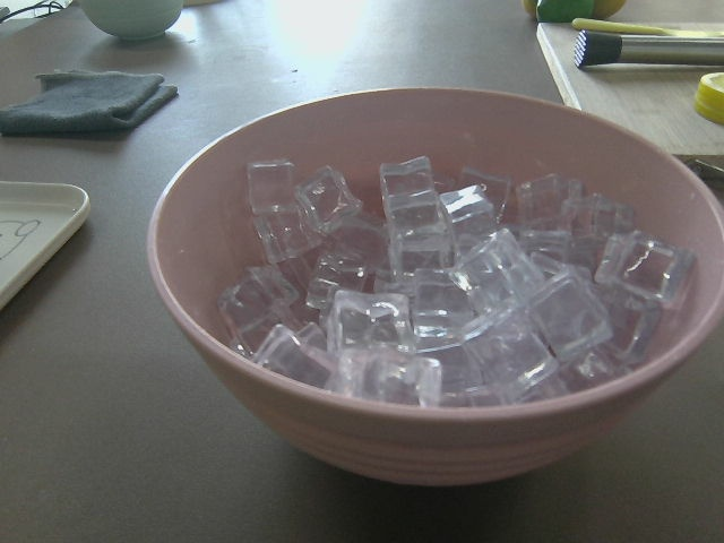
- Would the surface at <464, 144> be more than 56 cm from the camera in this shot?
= no
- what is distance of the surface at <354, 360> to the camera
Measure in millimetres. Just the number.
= 149
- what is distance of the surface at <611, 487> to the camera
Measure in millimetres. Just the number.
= 202
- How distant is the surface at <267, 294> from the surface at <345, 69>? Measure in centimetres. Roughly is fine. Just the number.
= 42
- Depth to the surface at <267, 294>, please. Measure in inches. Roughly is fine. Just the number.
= 8
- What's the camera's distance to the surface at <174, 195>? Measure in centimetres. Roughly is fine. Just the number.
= 20
